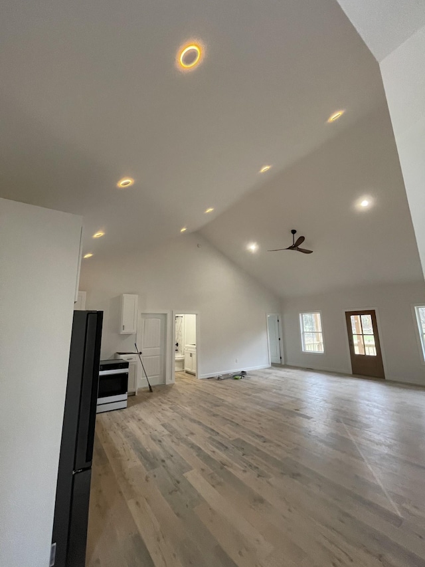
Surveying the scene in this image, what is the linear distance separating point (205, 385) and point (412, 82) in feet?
19.8

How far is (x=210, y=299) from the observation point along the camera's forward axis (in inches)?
286

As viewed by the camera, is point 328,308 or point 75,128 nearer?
point 75,128

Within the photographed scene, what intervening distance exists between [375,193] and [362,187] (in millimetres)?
276

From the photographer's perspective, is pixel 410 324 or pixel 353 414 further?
pixel 410 324

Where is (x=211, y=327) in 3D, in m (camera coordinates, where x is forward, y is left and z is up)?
(7.09, 0.03, -1.32)

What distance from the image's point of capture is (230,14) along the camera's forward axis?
125 cm

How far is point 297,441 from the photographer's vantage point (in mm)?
2930

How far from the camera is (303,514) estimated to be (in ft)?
5.90

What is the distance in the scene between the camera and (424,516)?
178 centimetres

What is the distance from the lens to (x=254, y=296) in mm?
8320

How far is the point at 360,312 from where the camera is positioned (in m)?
6.93

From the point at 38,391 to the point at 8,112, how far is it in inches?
60.7

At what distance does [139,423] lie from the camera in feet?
11.7

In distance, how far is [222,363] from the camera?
23.3 ft

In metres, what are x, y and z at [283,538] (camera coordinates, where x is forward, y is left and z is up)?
(1.59, -0.48, -1.73)

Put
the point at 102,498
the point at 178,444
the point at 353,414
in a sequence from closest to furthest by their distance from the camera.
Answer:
1. the point at 102,498
2. the point at 178,444
3. the point at 353,414

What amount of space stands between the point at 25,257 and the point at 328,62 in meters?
2.59

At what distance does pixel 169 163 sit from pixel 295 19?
4.54ft

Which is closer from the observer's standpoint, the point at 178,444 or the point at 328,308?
the point at 178,444

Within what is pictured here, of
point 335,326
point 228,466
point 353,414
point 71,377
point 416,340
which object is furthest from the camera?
point 335,326

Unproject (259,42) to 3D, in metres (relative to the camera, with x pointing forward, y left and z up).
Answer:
(1.46, -0.30, 1.50)

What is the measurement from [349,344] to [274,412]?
4.41 m
